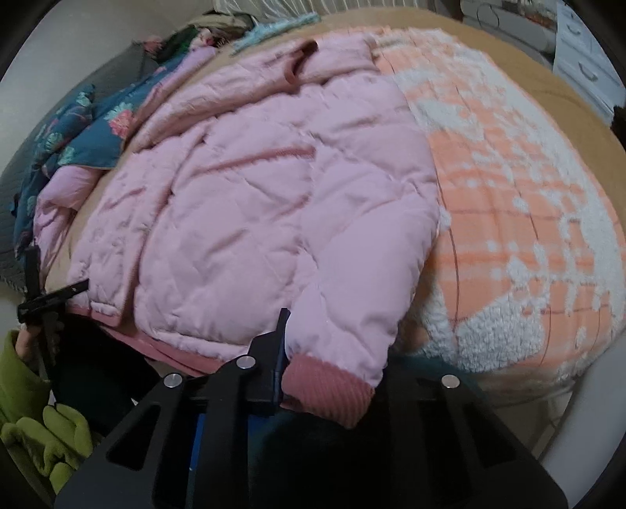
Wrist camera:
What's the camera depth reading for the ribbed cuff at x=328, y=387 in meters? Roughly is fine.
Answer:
0.07 m
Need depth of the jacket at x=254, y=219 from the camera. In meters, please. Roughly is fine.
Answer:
0.17 m
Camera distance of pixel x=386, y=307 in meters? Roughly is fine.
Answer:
0.08 m
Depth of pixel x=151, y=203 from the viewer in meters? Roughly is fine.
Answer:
0.24 m
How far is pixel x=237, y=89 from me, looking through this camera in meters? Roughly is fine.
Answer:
0.30 m
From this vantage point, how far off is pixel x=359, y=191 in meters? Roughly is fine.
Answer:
0.14 m
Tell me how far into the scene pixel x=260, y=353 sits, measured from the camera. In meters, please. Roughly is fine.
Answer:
0.08 m
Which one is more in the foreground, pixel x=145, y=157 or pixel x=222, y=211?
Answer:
Pixel x=222, y=211
